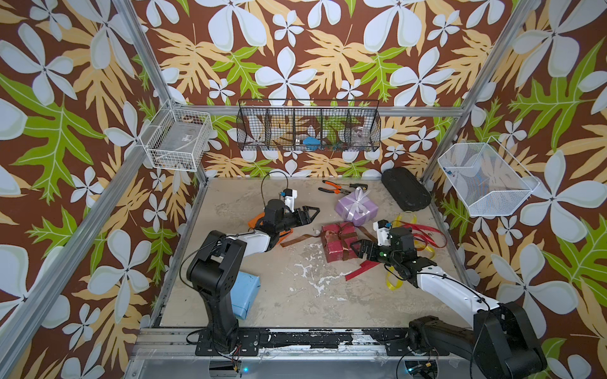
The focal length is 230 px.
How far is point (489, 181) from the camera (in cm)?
83.2
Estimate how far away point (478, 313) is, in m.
0.45
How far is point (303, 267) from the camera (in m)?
0.93
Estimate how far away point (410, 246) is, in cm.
67.9
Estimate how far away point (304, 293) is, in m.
0.86
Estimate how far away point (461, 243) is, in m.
1.00
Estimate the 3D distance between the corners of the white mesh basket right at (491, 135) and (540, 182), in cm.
24.9
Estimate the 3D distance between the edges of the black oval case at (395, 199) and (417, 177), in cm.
17.5
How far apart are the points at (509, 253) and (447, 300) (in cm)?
40.9
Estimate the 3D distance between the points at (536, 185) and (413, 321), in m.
0.52
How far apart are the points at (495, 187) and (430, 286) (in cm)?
50.0
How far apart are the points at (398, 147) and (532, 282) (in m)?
0.70
